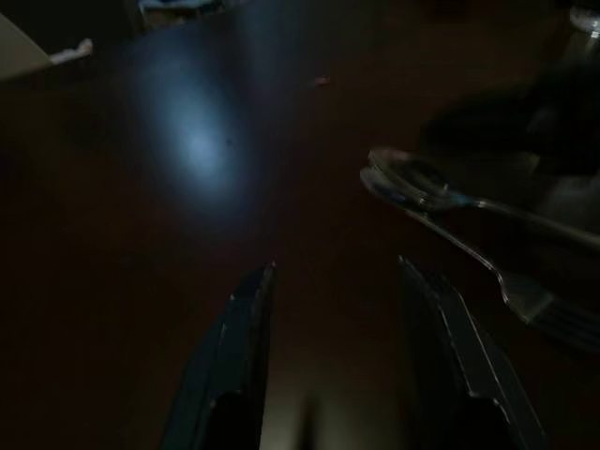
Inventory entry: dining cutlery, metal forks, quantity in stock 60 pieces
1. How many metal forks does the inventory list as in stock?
60 pieces
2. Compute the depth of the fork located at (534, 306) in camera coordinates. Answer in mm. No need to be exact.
about 194 mm
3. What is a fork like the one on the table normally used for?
It is used for picking up and eating food.
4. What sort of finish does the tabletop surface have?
dark, smooth and glossy
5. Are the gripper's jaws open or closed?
open
